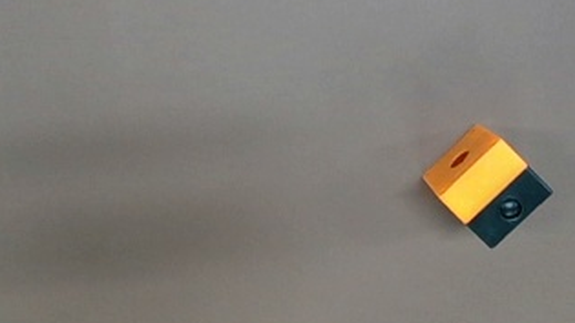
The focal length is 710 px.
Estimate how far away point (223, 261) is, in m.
0.676
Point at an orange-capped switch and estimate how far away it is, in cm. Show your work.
Position in the image: (484, 183)
Opposite edges: (451, 149), (521, 219)
Apparent size = √((521 − 451)² + (219 − 149)²) = 99 px
True size ≈ 8.4 cm
Depth = focal length × true size / apparent size = 710 × 8.4 / 99 = 60.2 cm
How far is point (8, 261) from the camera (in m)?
0.680
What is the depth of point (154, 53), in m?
0.652
